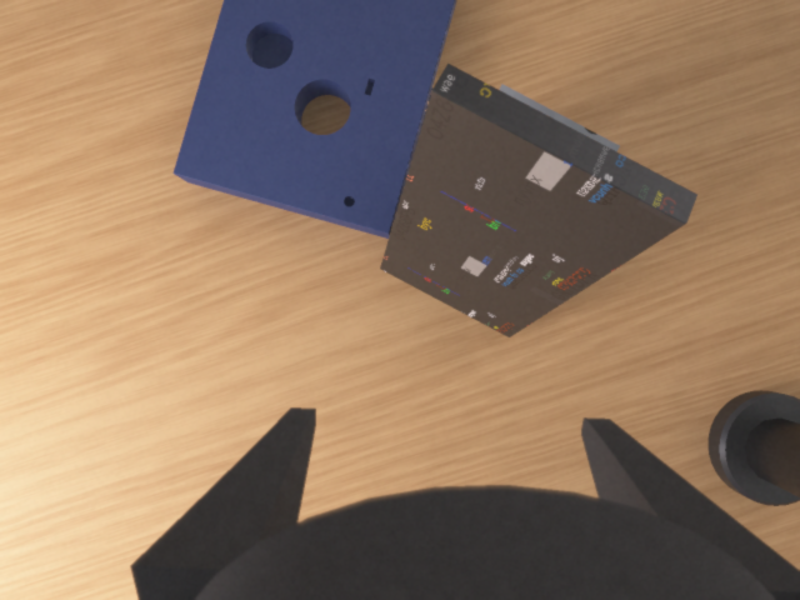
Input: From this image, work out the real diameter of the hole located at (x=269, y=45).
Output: 3.8 centimeters
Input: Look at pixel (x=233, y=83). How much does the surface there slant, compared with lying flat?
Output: 0°
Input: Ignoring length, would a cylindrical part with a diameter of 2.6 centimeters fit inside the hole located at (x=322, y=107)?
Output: Yes
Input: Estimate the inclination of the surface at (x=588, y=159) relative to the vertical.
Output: 74°
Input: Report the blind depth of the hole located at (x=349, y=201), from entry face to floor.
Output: 0.9 centimeters
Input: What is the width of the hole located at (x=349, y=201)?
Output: 0.9 centimeters
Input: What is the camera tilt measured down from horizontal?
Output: 89°
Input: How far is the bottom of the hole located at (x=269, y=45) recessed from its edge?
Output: 1.9 centimeters
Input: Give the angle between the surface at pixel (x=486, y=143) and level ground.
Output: 74°
